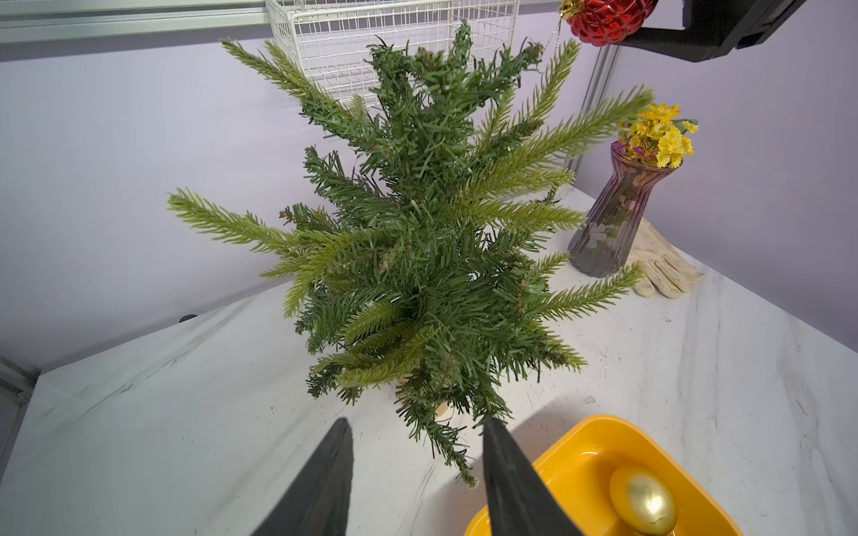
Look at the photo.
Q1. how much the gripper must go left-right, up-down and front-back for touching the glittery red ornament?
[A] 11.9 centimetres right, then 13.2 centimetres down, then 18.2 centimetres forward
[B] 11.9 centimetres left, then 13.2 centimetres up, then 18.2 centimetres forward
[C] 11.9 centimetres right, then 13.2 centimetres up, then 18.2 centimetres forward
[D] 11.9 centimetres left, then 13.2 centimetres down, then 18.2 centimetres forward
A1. C

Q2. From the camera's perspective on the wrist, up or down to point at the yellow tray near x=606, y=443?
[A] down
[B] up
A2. A

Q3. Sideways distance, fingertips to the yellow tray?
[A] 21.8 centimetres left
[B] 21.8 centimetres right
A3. B

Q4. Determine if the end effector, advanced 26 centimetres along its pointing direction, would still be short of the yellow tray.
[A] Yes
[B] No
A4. B

